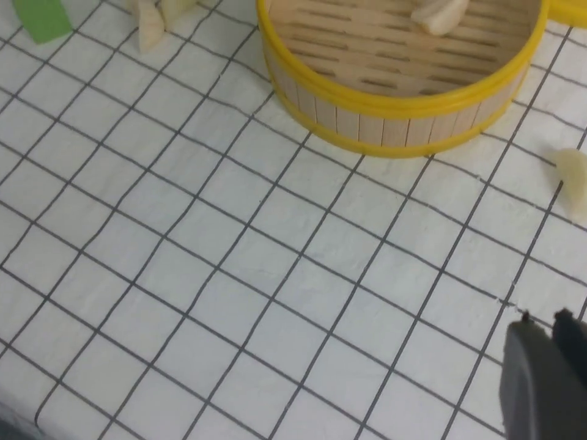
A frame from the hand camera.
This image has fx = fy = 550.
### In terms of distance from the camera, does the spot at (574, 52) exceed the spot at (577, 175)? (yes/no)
yes

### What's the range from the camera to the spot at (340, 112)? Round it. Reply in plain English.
Looks like 16 inches.

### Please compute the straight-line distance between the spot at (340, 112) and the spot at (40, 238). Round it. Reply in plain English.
Somewhere around 10 inches.

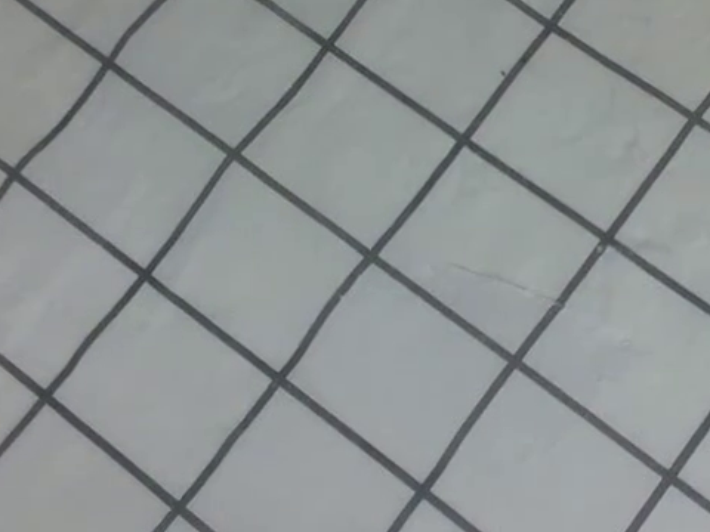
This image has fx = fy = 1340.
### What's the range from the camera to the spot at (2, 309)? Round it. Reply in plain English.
Looks like 15 inches.

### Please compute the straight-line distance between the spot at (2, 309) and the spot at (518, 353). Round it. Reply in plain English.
Somewhere around 6 inches.

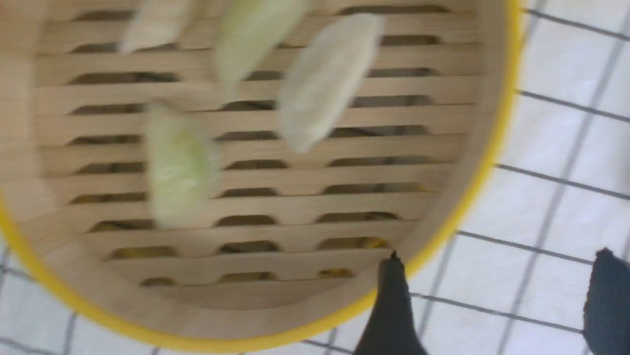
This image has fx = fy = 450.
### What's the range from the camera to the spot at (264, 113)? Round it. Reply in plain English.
Looks like 9 inches.

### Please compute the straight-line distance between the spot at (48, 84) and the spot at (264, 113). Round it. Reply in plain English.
Somewhere around 4 inches.

